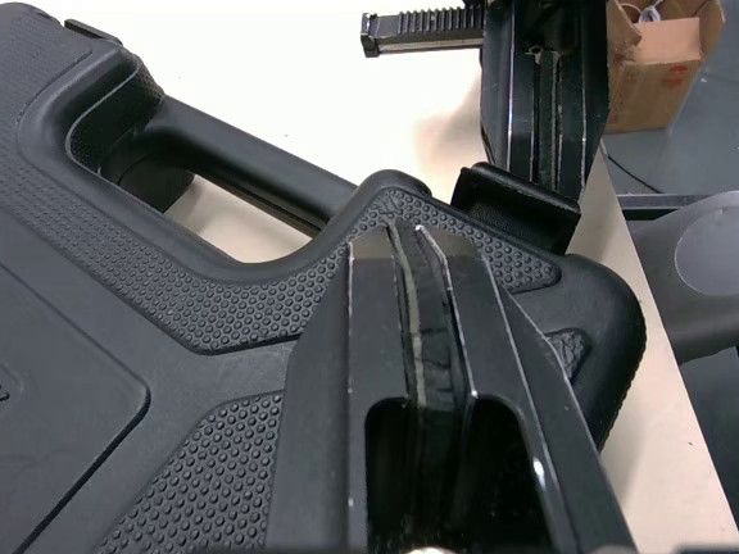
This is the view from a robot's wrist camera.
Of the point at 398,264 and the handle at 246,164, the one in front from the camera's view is the point at 398,264.
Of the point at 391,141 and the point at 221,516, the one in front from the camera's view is the point at 221,516.
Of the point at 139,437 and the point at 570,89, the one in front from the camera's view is the point at 139,437.
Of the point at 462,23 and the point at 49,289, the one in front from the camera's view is the point at 49,289.
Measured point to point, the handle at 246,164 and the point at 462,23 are 0.078 metres apart.
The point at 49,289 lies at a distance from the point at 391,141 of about 0.128 metres.
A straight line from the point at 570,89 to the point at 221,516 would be 0.119 metres long.
